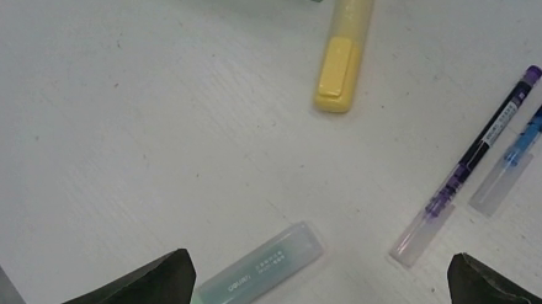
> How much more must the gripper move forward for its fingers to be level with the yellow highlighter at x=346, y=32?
19.8 cm from the fingertips.
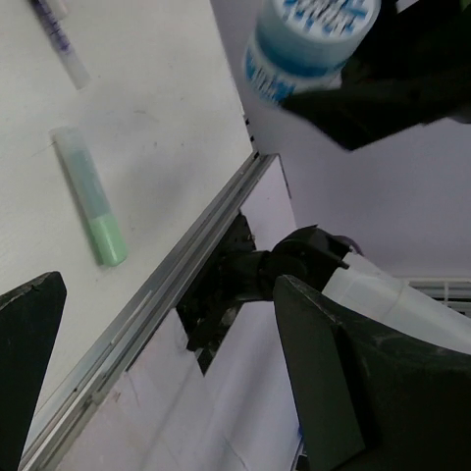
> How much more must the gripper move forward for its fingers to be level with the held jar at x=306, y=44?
13.8 cm from the fingertips.
